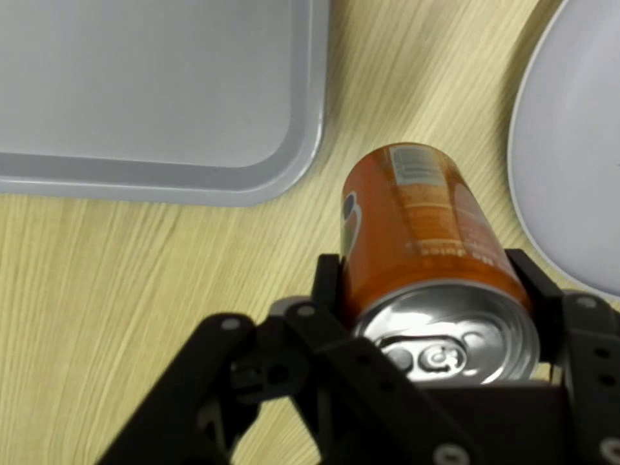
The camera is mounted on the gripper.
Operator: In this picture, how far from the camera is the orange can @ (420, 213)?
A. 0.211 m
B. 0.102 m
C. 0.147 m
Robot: C.
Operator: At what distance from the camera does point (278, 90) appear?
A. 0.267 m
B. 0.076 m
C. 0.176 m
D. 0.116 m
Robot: A.
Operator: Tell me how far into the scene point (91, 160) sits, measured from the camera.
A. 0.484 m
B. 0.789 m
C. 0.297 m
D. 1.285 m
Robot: C.
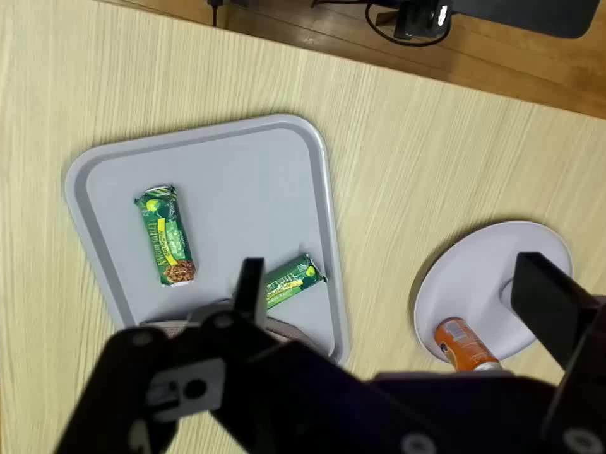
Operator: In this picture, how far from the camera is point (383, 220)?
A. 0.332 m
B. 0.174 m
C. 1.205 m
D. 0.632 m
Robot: D.
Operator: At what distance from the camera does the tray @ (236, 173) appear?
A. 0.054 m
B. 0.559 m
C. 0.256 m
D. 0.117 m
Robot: B.
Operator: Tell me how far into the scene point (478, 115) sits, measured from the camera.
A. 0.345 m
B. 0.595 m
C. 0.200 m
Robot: B.
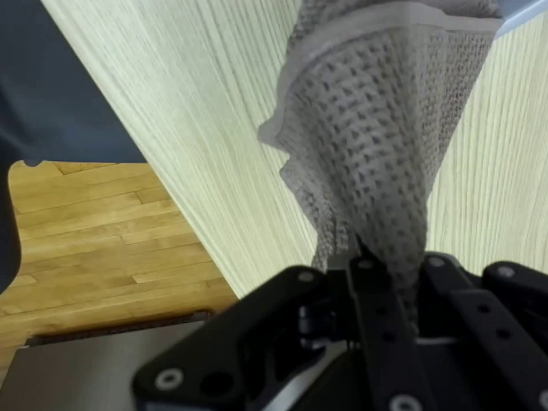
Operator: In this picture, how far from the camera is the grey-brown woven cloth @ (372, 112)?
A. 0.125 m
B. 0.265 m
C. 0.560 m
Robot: A.
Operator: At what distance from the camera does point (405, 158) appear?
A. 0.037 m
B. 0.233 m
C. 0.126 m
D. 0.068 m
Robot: C.
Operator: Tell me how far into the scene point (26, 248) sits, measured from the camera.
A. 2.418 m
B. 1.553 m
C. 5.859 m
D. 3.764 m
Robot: B.
